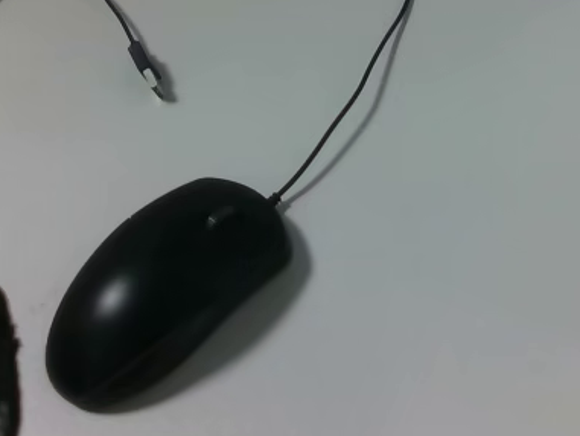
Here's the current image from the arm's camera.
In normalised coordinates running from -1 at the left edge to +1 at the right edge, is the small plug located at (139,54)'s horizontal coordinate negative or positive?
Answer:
negative
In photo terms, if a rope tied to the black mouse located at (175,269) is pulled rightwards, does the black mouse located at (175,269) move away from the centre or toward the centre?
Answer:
toward the centre
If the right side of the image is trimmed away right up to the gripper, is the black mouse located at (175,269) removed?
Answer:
no
